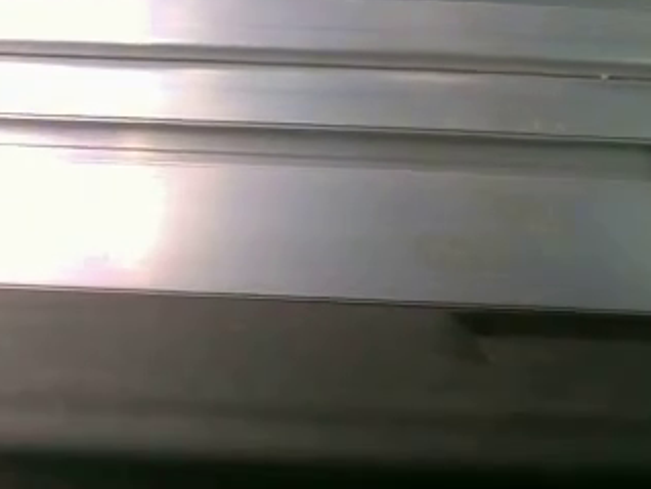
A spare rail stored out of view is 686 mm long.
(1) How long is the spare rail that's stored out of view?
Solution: 686 mm
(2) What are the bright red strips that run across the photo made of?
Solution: The strips aren't bright red; they are greyish and look like shiny metal.
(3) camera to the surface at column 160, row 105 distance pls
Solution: 20.7 centimeters
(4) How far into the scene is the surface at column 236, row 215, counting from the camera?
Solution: 20.7 centimeters
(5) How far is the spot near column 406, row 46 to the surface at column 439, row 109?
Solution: 1.7 centimeters
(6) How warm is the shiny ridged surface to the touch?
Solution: I can't tell its temperature from a photo.
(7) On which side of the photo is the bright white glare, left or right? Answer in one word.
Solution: Left
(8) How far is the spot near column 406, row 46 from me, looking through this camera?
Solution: 19.8 centimeters
